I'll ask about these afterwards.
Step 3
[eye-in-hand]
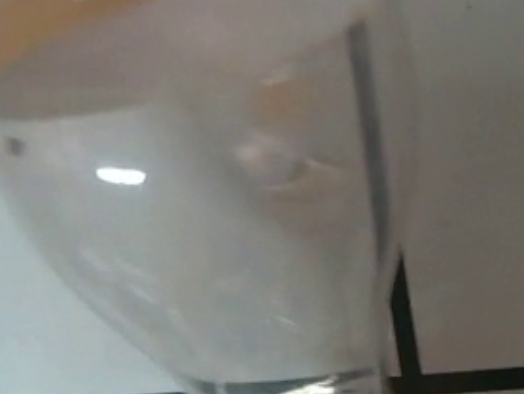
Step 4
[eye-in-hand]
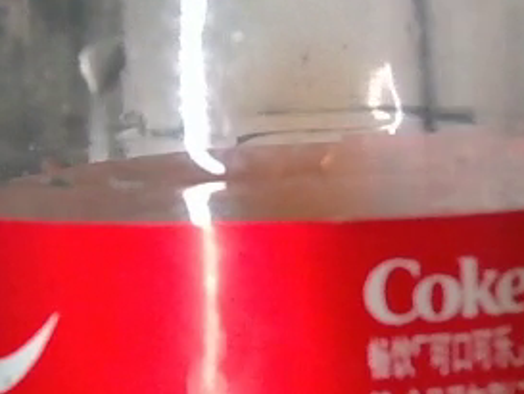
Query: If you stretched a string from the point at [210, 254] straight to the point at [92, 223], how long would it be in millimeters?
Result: 9 mm.
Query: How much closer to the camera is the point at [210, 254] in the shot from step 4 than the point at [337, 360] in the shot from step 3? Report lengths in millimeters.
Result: 54 mm.
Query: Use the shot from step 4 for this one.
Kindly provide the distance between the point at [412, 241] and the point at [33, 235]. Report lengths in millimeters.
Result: 25 mm.
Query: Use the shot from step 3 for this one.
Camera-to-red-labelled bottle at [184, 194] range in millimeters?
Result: 90 mm.
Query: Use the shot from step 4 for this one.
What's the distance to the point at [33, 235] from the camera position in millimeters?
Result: 52 mm.
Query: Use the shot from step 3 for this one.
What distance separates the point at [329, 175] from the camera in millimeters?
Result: 95 mm.
